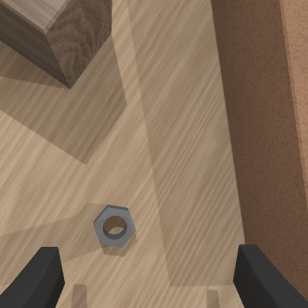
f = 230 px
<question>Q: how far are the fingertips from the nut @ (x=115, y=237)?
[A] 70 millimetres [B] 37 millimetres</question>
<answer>[B]</answer>
